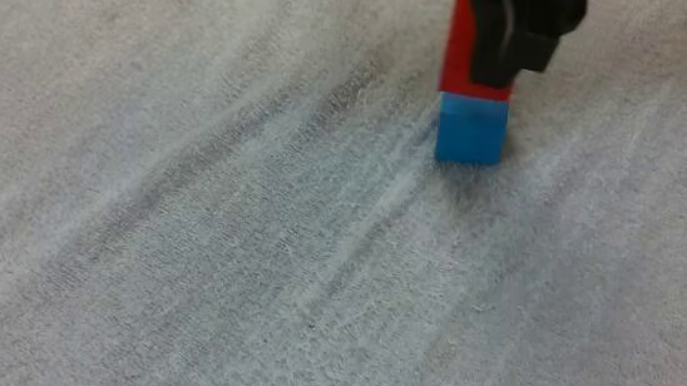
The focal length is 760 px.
is the blue cube thinner than 2 centimetres across No
Find the distance between the blue cube and the camera. 43.5 centimetres
